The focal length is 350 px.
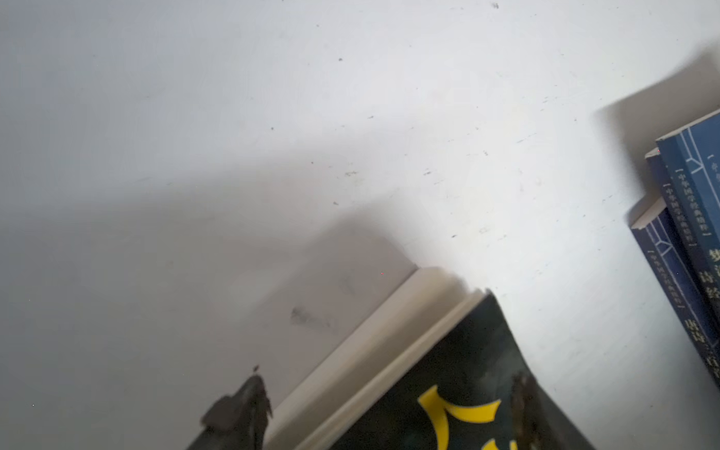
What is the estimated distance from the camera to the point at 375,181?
13.6cm

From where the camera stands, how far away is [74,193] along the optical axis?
4.41 inches

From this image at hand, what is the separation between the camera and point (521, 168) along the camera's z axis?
15.4 cm

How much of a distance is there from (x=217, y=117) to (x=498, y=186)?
0.383 ft

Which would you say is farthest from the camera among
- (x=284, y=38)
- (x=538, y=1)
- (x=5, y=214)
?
(x=538, y=1)

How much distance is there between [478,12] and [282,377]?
17.1 cm

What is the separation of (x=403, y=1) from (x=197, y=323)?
0.479ft

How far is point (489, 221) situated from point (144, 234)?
128 millimetres

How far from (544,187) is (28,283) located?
191 mm

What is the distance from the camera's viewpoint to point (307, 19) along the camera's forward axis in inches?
5.35

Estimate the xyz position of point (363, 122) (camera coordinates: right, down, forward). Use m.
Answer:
(0.002, -0.039, 0.137)

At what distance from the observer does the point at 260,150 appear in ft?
0.41

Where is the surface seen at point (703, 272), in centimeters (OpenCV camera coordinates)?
(17.0, 2.2, 16.1)

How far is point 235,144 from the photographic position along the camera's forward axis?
124 mm

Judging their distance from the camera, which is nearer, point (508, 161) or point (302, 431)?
point (302, 431)

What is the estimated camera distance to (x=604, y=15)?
7.19 inches

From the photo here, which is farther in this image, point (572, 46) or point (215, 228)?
point (572, 46)

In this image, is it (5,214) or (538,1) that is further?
(538,1)

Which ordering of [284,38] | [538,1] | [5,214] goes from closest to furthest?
[5,214]
[284,38]
[538,1]

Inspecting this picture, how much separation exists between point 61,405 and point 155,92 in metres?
0.09

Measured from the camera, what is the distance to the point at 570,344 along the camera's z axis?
0.15m

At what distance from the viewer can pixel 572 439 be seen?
7.1cm

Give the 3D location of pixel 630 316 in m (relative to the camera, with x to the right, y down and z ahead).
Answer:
(0.133, 0.042, 0.164)
